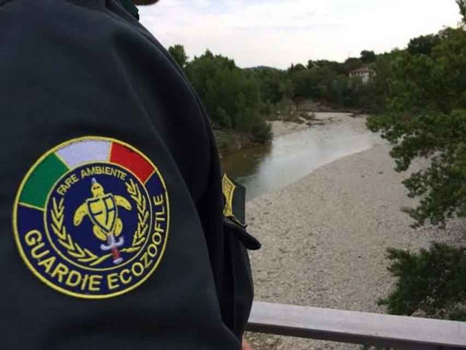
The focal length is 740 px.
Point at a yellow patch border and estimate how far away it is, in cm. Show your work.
Position in the image: (17, 204)
Edges: (81, 137), (91, 298)
Size in the image = √((91 - 81)² + (298 - 137)²) = 161 px
Real size ≈ 8.9 cm
Distance from the camera = focal length · real size / size in the image = 740 · 8.9 / 161 = 40.9 cm
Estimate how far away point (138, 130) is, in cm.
44.2
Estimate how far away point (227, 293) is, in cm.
59.6
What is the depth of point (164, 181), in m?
0.452
